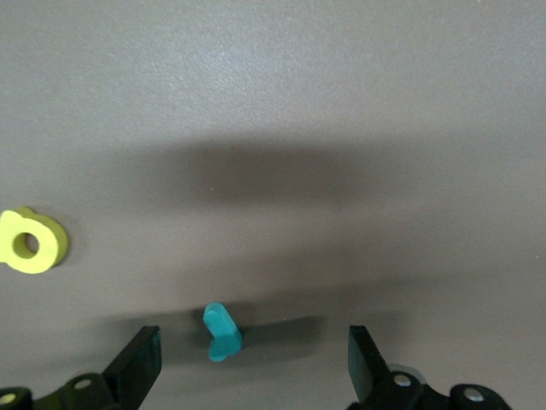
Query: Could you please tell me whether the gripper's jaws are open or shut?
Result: The gripper's jaws are open.
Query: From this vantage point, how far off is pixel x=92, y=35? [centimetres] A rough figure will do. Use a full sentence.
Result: From the look of it, pixel x=92, y=35 is 12cm from the camera.
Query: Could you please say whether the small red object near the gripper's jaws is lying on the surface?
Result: It's on the surface, but it's teal, not red.
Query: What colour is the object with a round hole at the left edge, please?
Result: The object with the round hole is yellow.
